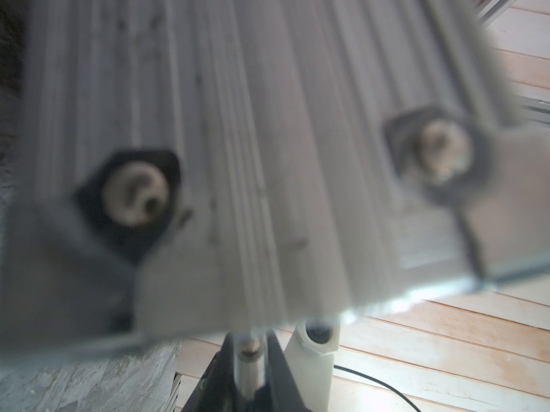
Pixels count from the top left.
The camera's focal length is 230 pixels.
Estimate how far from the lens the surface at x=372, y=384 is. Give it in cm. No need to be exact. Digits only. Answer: 55
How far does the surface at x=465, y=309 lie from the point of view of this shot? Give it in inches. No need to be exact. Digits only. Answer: 23
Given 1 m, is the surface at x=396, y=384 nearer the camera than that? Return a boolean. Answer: true
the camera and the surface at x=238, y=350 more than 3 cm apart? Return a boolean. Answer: true
